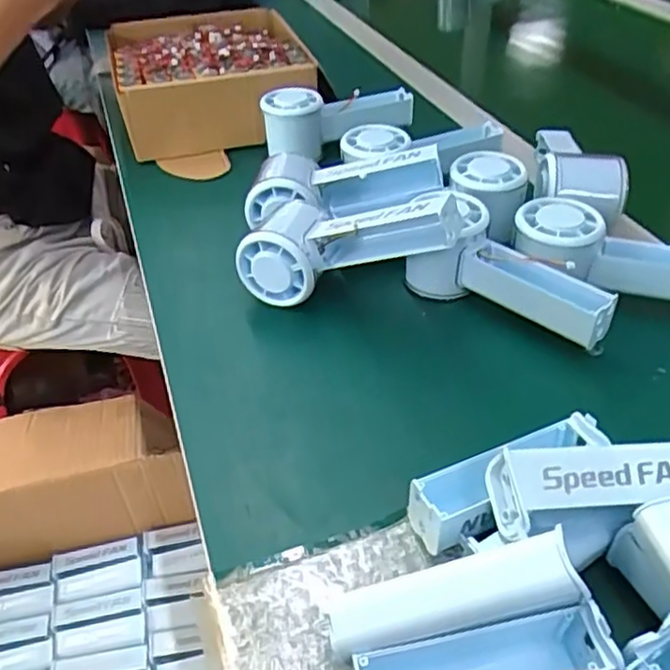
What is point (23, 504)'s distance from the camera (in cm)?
77.2

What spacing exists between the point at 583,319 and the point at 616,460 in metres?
0.124

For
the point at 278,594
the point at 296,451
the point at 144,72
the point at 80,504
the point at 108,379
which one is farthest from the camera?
the point at 108,379

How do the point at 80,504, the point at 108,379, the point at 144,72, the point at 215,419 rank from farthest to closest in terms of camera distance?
the point at 108,379 > the point at 80,504 > the point at 144,72 > the point at 215,419

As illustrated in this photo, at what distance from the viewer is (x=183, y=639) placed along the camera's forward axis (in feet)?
2.424

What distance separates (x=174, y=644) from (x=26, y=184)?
593 mm

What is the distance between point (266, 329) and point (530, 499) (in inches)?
9.31

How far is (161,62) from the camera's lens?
0.645 m

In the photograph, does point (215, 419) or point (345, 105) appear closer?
point (215, 419)

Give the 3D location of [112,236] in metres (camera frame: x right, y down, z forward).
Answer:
(-0.317, -0.139, 0.944)

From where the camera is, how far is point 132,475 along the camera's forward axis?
778 mm

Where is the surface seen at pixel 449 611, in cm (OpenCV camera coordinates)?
(4.4, 10.8, 26.0)

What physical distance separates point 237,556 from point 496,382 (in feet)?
0.667

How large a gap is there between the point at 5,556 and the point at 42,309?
308 mm

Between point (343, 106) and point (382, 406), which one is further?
point (343, 106)

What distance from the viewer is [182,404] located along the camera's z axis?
43.5 centimetres

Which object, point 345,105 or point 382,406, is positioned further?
point 345,105

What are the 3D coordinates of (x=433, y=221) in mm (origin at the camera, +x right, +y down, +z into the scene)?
(63, -72, 425)

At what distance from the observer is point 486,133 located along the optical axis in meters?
0.598

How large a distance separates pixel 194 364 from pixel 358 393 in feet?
0.403

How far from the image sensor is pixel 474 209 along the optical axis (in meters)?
0.458

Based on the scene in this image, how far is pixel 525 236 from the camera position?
446mm

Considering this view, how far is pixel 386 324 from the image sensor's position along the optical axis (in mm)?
457
